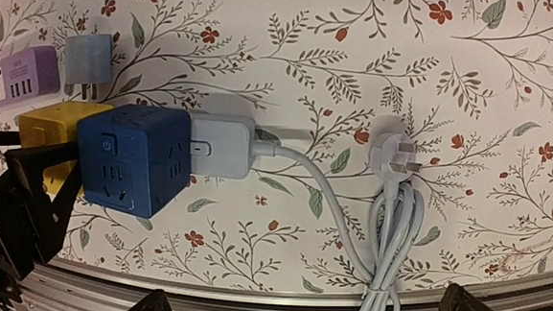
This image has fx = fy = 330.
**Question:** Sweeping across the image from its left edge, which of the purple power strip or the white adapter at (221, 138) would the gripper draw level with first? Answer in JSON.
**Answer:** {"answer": "the purple power strip"}

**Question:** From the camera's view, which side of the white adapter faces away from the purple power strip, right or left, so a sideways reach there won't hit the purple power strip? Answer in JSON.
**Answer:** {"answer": "right"}

